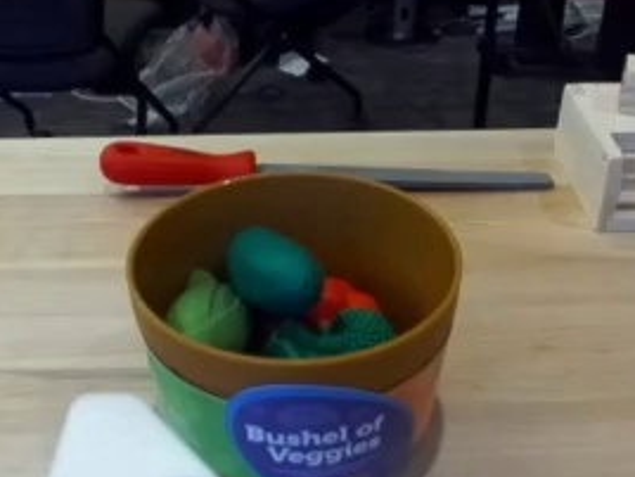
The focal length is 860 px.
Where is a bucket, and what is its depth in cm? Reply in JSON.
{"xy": [306, 430], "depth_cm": 32.0}
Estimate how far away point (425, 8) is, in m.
3.174
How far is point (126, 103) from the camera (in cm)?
264.3
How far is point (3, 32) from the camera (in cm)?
186.0
